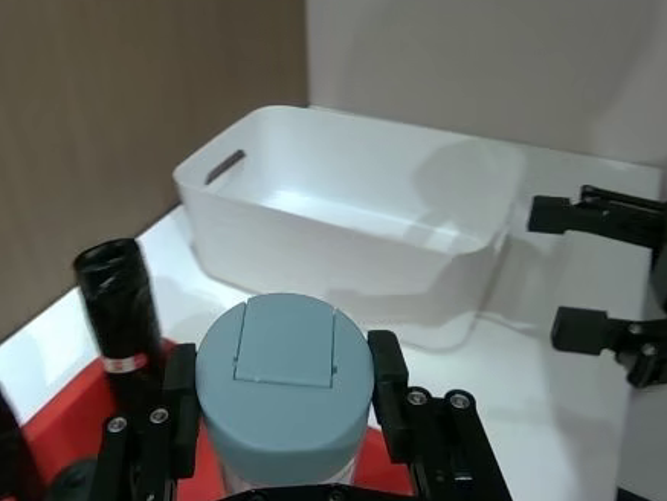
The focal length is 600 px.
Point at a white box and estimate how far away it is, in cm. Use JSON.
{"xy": [376, 217], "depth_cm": 68.9}
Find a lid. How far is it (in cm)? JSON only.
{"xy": [284, 362], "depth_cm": 16.9}
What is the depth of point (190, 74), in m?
0.71
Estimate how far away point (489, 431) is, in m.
0.44
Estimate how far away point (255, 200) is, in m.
0.71
